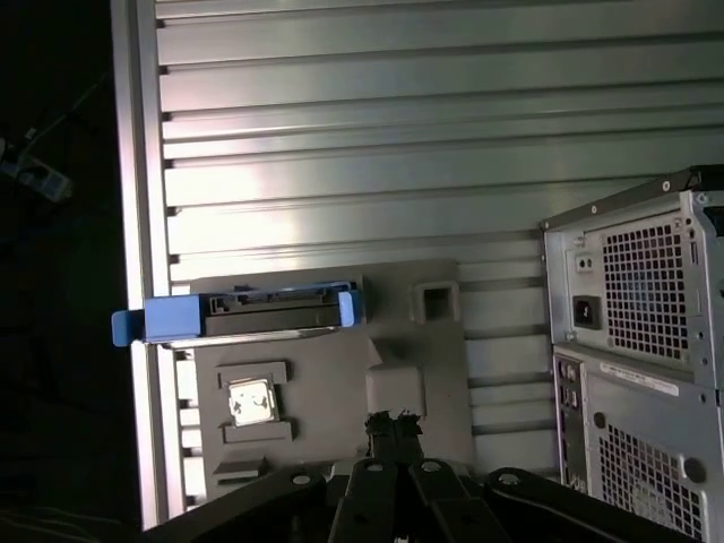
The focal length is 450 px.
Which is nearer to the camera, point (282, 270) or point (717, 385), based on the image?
point (717, 385)

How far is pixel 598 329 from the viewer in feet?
1.035

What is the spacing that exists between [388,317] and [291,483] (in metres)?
0.264

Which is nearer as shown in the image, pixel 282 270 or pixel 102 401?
pixel 282 270

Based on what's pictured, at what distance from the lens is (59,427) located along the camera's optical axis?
1176 millimetres

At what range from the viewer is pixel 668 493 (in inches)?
9.25

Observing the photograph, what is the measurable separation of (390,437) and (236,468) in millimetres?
238

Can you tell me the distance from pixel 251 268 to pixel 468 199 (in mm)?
189

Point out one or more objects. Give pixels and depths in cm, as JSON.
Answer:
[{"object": "disk", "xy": [273, 318], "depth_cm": 21.4}]

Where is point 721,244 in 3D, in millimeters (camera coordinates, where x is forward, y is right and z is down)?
(200, 162, -14)

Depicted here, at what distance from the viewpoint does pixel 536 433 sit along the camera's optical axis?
369 mm

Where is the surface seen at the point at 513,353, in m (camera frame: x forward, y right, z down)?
(0.370, 0.125, 0.063)

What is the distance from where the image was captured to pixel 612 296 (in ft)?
0.975

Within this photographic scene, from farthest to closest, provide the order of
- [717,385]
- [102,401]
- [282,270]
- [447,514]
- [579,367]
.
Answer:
[102,401] → [282,270] → [579,367] → [717,385] → [447,514]

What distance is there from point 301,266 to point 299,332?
0.517ft

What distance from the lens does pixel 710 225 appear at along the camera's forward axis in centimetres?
20.1

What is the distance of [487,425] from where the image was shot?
0.368m

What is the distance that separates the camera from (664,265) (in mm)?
248
